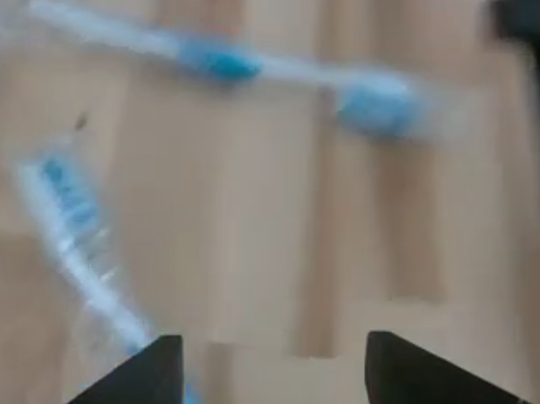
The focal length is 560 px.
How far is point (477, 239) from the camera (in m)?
0.22
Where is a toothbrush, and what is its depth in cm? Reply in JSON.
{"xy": [382, 107], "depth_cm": 23.0}
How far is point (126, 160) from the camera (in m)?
0.20
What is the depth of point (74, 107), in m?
0.20
